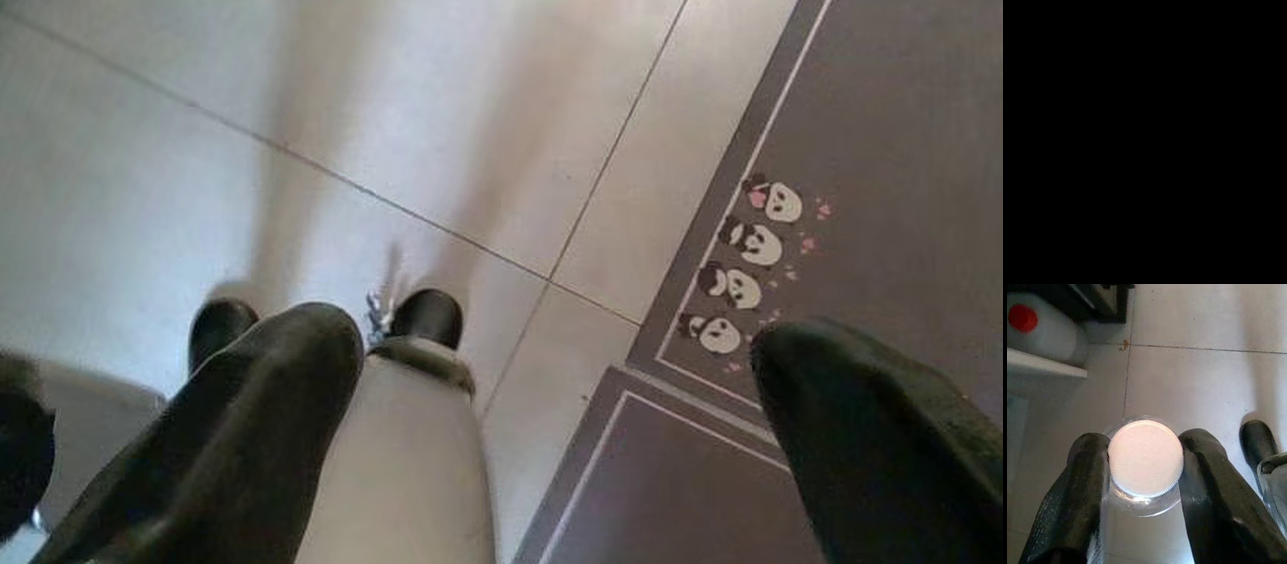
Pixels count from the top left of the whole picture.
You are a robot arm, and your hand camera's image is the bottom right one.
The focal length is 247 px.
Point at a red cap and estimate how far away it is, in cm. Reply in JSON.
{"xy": [1021, 323], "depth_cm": 43.5}
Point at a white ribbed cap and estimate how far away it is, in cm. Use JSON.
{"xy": [1145, 457], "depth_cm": 9.0}
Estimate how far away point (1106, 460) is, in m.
0.09
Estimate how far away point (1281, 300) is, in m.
0.53
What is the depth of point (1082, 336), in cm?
57.1
